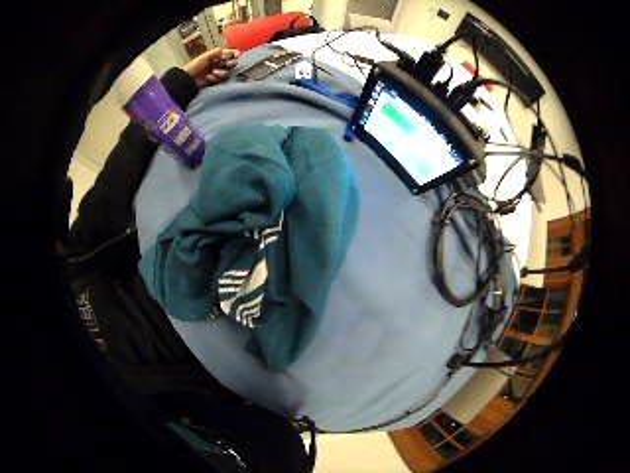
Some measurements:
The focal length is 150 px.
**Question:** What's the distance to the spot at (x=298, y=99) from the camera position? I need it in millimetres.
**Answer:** 175

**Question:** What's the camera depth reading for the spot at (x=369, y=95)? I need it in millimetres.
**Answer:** 114

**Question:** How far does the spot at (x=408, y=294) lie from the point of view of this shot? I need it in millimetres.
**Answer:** 155

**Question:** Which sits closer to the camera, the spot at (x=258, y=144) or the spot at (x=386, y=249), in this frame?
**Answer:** spot at (x=258, y=144)

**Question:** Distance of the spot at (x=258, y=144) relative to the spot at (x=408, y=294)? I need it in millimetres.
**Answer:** 219

